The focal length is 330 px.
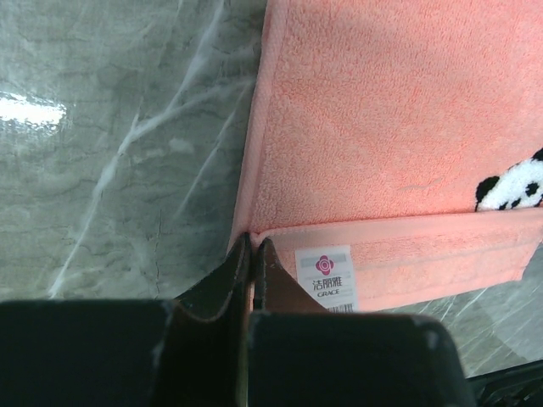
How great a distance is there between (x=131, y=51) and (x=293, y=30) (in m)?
0.06

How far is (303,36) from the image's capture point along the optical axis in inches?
4.64

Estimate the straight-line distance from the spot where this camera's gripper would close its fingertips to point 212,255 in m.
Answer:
0.02

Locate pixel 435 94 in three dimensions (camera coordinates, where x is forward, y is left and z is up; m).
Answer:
(0.152, -0.076, 0.051)

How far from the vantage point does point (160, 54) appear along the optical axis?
4.14 inches

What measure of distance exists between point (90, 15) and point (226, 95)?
0.05m

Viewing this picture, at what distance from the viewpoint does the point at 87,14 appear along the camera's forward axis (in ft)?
0.31

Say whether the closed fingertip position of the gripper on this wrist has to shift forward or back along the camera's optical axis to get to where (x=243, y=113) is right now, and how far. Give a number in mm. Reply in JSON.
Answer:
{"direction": "back", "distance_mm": 25}

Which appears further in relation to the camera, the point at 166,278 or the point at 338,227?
the point at 338,227

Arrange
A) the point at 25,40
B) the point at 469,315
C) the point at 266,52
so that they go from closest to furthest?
1. the point at 25,40
2. the point at 266,52
3. the point at 469,315

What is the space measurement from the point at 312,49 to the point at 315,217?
0.249 ft

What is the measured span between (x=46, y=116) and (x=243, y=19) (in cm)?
7.0

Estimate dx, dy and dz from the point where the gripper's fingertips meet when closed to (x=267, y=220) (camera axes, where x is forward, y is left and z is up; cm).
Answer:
(0.4, -0.5, 1.1)

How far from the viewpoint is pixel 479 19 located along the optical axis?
0.14 m

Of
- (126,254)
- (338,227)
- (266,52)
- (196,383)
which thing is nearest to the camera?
(196,383)

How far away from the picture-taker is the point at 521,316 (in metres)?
0.33

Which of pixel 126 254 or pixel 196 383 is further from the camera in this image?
pixel 126 254

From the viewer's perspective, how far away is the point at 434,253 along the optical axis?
21.3 cm

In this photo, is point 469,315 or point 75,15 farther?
point 469,315

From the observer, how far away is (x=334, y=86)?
133mm

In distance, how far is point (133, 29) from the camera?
3.91 inches

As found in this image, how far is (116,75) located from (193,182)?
46 mm

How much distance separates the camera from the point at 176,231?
0.14 meters

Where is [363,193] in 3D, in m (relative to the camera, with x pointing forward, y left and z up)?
(0.167, -0.047, 0.006)

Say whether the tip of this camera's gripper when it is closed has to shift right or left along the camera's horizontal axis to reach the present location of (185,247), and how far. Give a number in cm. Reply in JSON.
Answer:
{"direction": "left", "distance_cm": 3.1}

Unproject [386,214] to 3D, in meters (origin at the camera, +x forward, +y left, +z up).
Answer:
(0.180, -0.063, -0.005)

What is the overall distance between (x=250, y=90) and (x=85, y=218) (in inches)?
3.05
